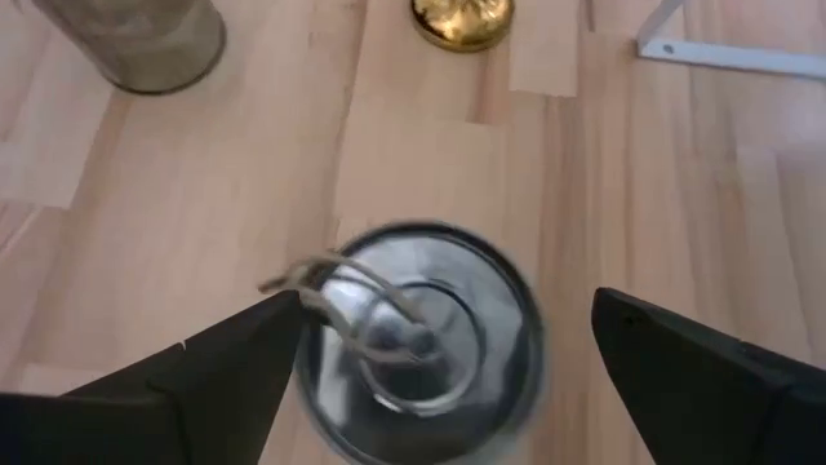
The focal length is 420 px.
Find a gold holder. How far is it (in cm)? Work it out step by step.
Position in the image: (462, 25)
Opposite edges: (416, 26), (510, 26)
Apparent size = 510 - 416 = 94 px
Physical size ≈ 5.9 cm
Depth = focal length * physical size / apparent size = 420 * 5.9 / 94 = 26.4 cm
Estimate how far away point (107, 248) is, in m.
0.218
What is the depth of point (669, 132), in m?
0.249
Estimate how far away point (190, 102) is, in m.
0.243
